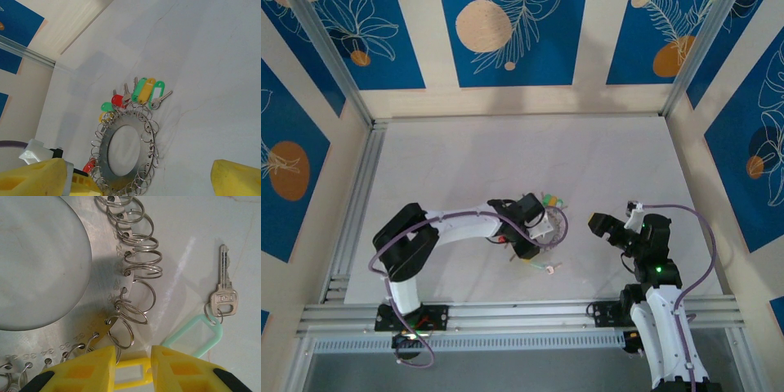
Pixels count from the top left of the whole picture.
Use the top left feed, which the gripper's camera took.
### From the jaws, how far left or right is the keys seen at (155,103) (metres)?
0.028 m to the right

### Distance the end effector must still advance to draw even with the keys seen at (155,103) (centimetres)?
~17.7 cm

